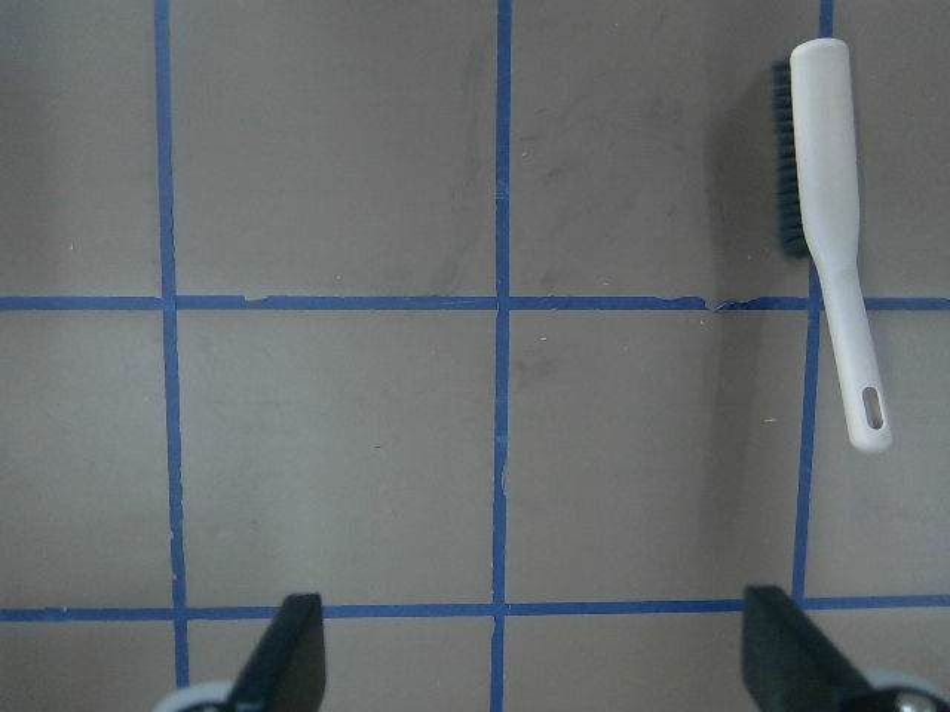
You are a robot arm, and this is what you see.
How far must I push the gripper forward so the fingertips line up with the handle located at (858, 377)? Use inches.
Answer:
11.5 in
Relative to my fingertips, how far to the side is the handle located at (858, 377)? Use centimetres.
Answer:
right by 23.8 cm
